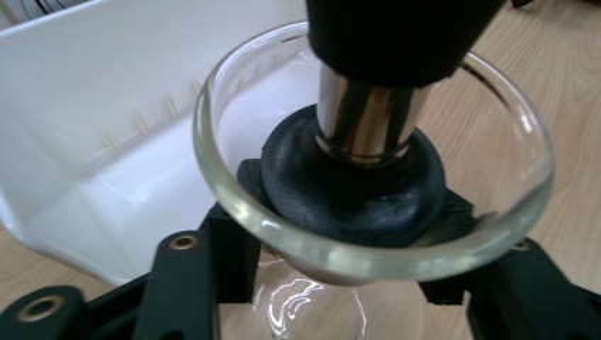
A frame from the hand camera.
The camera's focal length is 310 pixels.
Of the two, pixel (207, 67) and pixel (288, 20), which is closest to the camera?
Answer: pixel (207, 67)
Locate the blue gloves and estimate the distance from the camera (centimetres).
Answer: I can't tell, because I don't see any blue gloves.
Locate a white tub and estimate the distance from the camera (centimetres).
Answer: (91, 142), 20.4 cm
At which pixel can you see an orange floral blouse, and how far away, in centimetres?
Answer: This image doesn't seem to have an orange floral blouse in it.
